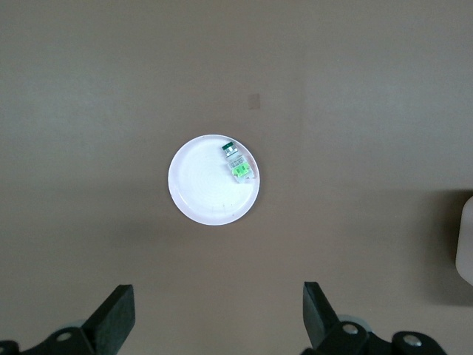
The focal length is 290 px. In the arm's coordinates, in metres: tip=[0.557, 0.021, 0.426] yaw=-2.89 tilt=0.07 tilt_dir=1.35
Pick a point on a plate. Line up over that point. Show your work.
Plate: pixel (205, 191)
Where the gripper would land: (240, 179)
Error right in the picture ≈ -0.072 m
Error up in the picture ≈ -0.025 m
Picture right, in the arm's axes = (cos(yaw), sin(yaw)) = (cos(-2.89), sin(-2.89)) = (-0.969, -0.249)
Picture up, in the arm's axes = (-sin(yaw), cos(yaw)) = (0.249, -0.969)
Move = error right · picture right + error up · picture up = -0.072 · (-0.969, -0.249) + (-0.025) · (0.249, -0.969) = (0.064, 0.042) m
Goal = tip + move = (0.557, 0.021) + (0.064, 0.042) = (0.621, 0.063) m
Distance to move = √(0.064² + 0.042²) = 0.077 m
Lined up already (within 0.02 m)? 0.077 ≥ 0.02, so no
